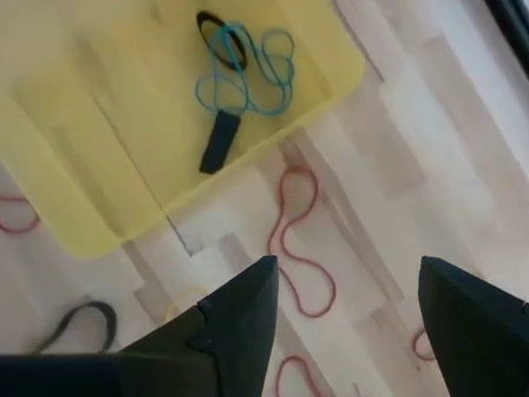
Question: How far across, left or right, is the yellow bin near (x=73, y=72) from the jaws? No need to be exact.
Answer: 9 in to the left

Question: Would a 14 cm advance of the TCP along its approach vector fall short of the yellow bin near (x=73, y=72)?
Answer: yep

